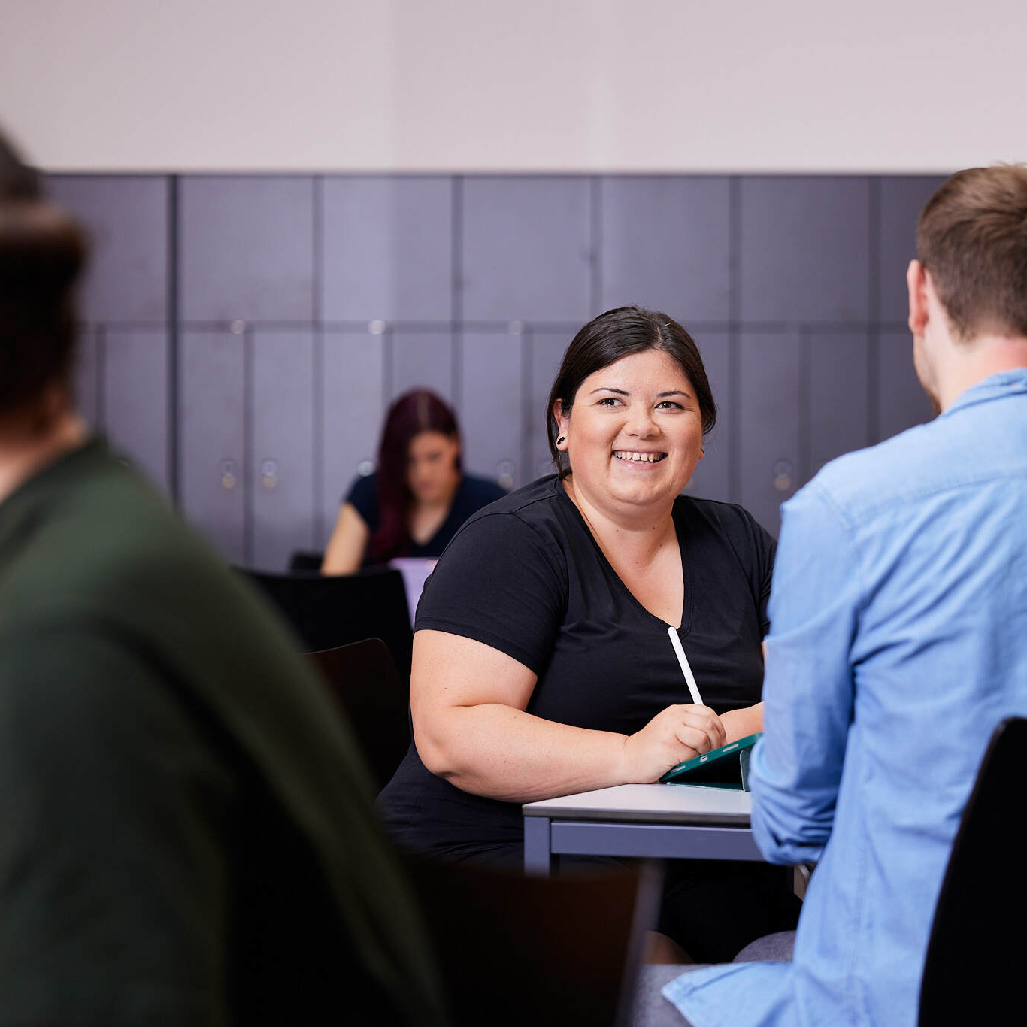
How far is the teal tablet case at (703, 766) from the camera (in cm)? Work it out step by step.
Edges: (658, 779), (758, 739)
True size ≈ 11.0 cm
Size in pixels = √((758 − 658)² + (779 − 739)²) = 108 px
Focal length ≈ 3620 px
Depth = focal length × true size ÷ size in pixels = 3620 × 11.0 ÷ 108 = 368.7 cm
